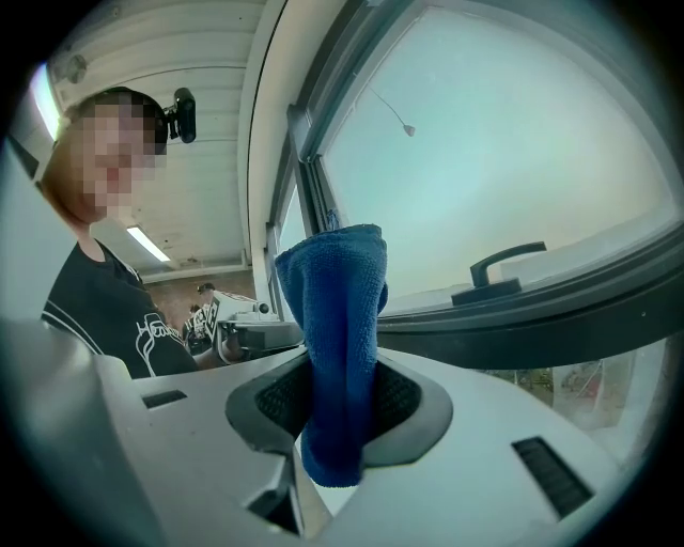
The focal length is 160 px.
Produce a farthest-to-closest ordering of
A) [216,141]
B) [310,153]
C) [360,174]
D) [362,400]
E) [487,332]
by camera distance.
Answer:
[216,141] → [310,153] → [360,174] → [487,332] → [362,400]

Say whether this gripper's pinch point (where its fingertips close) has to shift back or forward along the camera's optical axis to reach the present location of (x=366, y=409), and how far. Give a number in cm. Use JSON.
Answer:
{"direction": "back", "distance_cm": 3.5}

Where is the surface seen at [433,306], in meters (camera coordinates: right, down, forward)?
(0.193, 0.075, 0.311)

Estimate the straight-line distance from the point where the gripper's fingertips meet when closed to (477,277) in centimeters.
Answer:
27.2

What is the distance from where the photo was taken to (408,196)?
334 mm

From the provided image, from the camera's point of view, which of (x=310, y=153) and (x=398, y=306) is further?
(x=310, y=153)

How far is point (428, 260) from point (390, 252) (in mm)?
109

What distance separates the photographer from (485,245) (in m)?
0.22

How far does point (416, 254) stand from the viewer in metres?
0.34

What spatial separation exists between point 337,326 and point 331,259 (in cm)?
3.6

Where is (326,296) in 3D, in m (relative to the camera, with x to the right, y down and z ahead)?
(-0.008, 0.014, 0.084)

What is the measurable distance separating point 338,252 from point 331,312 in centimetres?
3.2

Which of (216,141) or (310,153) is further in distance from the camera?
(216,141)

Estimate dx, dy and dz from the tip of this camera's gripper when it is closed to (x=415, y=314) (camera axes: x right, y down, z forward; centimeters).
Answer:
(16.0, 4.0, 20.9)

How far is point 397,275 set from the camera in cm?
40.3

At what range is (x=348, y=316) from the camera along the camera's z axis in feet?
0.27

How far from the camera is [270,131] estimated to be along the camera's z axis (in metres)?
1.05

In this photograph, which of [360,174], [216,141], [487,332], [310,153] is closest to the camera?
[487,332]

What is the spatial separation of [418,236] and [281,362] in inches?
13.75

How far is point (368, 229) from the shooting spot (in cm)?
9.5

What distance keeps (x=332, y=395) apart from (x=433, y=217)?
0.34 m

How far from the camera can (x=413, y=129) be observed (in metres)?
0.28

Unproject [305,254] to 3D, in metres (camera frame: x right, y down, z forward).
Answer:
(-0.021, -0.009, 0.089)

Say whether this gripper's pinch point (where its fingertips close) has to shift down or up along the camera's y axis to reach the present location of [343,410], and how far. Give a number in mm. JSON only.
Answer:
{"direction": "down", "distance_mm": 26}

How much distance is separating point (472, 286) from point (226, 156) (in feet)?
7.70

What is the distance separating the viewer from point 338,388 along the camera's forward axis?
2.99 inches

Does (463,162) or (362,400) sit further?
(463,162)
